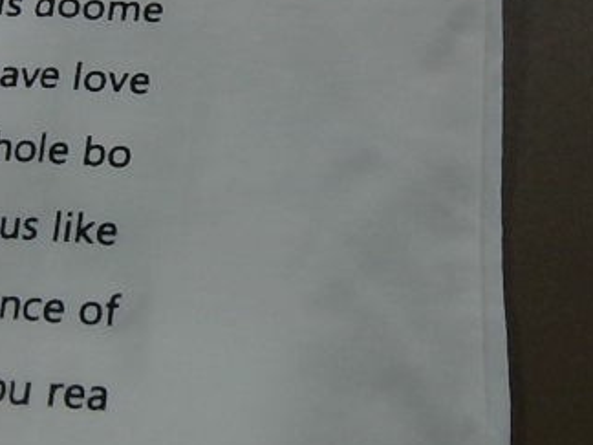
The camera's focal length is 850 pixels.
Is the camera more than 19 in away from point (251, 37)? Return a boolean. false
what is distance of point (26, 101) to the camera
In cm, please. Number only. 24.9
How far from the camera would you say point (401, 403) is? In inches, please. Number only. 8.9
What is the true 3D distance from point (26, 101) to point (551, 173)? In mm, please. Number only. 153
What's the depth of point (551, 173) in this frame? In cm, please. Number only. 23.2
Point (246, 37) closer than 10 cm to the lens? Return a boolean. false
